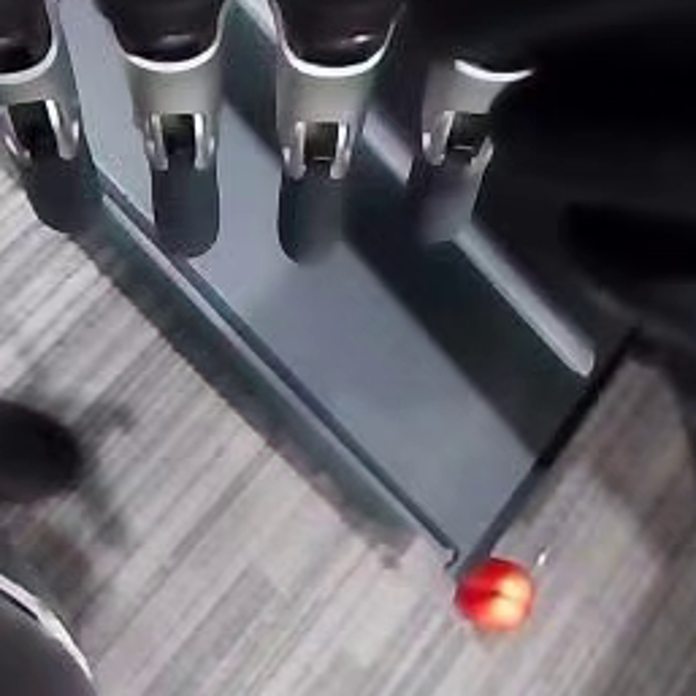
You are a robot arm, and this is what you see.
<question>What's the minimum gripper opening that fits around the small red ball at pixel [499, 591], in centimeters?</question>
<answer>5.9 cm</answer>
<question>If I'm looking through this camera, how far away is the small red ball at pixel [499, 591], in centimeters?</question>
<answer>66.5 cm</answer>
